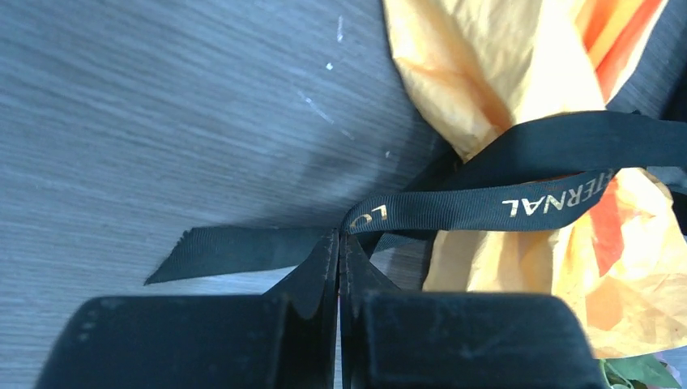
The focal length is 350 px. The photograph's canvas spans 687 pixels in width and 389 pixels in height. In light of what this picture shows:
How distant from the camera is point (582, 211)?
147 mm

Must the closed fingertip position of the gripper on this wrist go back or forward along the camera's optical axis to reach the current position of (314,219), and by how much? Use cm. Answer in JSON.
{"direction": "forward", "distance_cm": 3.5}

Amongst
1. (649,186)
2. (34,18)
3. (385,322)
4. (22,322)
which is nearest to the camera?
(385,322)

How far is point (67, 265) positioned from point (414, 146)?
173mm

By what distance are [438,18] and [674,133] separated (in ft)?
0.380

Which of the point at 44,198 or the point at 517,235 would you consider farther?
the point at 517,235

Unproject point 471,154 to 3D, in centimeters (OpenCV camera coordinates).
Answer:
(6.5, -2.1, 17.5)

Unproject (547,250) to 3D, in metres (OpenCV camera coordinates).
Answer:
(0.090, 0.025, 0.154)

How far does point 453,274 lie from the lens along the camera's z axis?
184 mm

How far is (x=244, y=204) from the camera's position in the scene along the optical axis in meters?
0.167

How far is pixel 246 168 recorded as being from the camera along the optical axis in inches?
6.40

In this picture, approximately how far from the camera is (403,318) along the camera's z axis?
0.107ft

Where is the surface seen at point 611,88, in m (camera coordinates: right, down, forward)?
(0.132, -0.052, 0.170)

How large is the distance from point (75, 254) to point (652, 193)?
0.974 feet

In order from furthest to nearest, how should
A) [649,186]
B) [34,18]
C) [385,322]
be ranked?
[649,186] → [34,18] → [385,322]

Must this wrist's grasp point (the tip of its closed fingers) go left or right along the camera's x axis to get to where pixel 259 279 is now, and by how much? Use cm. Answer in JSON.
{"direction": "left", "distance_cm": 3.9}

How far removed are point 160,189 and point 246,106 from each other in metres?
0.051

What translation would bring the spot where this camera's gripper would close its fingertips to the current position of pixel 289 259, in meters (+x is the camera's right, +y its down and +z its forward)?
(-0.024, 0.015, 0.030)

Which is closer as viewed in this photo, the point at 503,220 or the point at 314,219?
the point at 503,220

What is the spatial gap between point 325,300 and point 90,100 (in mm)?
122

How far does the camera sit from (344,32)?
0.167m

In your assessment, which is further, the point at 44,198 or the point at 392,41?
the point at 392,41

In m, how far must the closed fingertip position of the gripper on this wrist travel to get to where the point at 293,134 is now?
0.055

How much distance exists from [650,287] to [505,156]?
0.593 ft

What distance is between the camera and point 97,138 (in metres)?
0.135

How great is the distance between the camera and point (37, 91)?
0.125 metres

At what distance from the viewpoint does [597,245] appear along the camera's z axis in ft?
0.570
